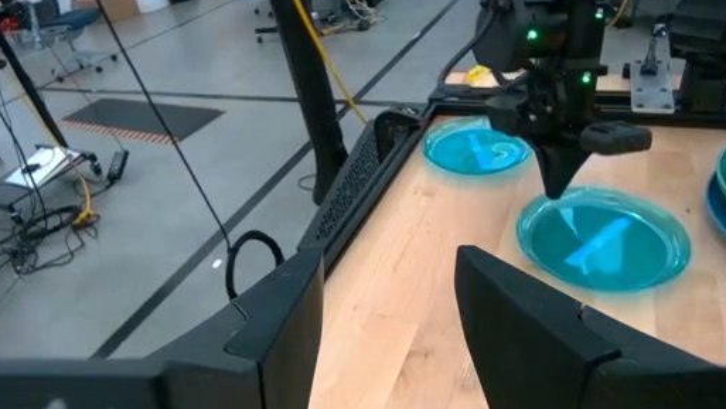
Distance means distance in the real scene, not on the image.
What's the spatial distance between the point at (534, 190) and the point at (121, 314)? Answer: Approx. 1708mm
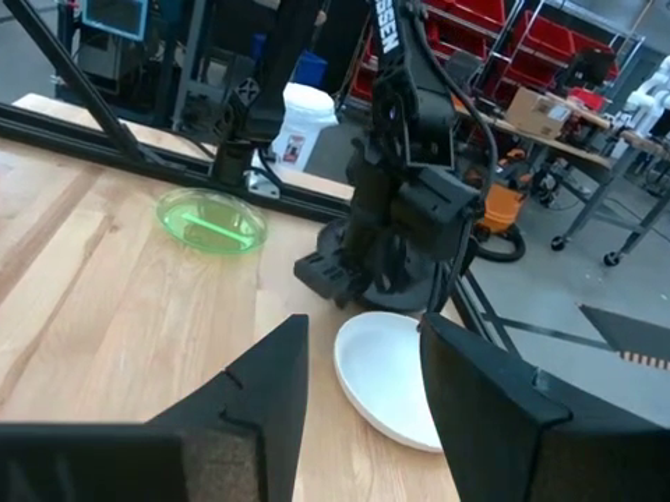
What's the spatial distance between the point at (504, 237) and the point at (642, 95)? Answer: Approx. 1332mm
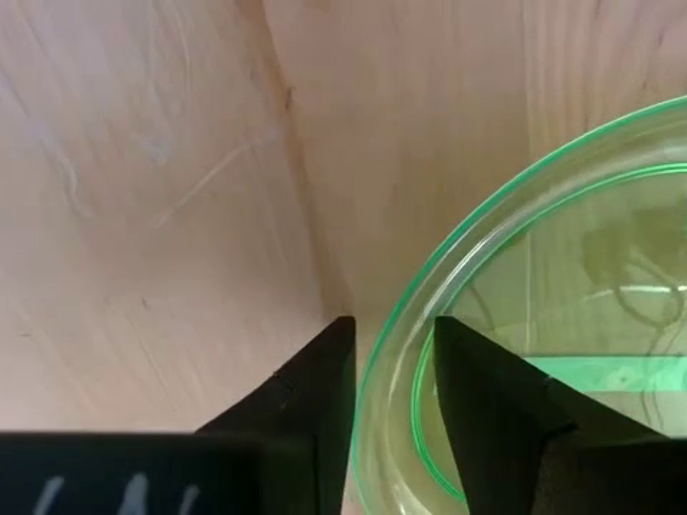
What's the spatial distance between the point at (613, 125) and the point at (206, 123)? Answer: Approx. 85mm
